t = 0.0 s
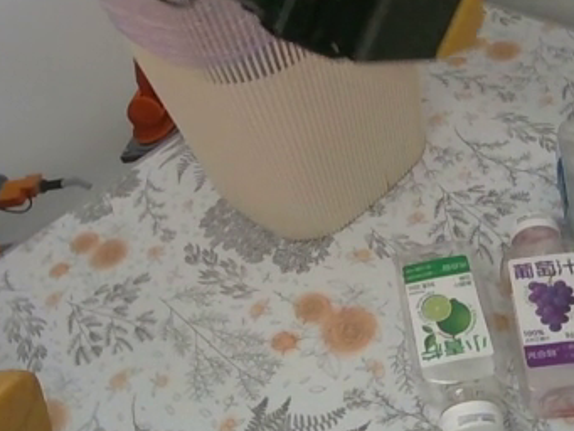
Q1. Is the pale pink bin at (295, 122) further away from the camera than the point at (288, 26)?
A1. yes

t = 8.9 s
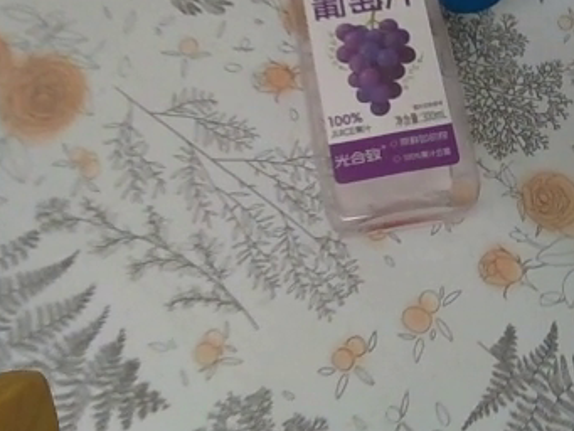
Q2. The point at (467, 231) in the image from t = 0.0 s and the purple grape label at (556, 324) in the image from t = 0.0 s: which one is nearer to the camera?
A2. the purple grape label at (556, 324) in the image from t = 0.0 s

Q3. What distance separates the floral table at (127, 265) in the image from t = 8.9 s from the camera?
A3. 31.7 cm

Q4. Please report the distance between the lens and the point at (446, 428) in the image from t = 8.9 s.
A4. 28.8 cm

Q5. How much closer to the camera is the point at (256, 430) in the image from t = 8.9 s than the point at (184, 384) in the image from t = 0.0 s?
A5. 27.1 cm

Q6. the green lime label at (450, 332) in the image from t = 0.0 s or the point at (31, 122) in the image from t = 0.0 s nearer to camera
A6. the green lime label at (450, 332) in the image from t = 0.0 s

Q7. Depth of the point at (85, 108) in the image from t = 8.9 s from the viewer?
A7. 33.4 cm

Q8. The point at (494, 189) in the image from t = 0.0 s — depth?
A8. 61.4 cm

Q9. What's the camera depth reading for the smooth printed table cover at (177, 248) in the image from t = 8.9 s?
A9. 31.6 cm

